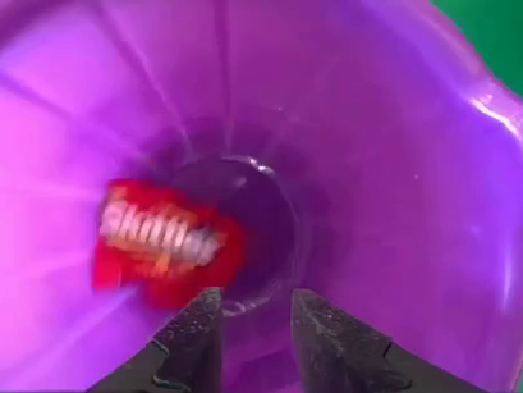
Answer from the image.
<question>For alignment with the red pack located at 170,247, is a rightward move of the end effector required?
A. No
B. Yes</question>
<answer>A</answer>
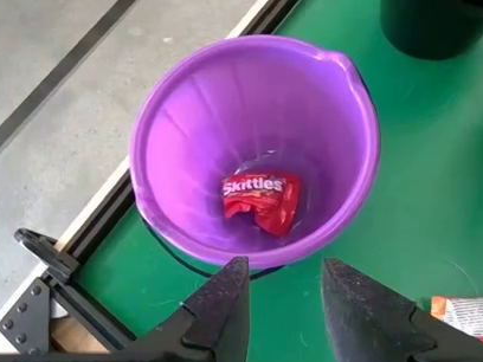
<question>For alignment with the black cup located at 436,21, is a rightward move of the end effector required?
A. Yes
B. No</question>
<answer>A</answer>
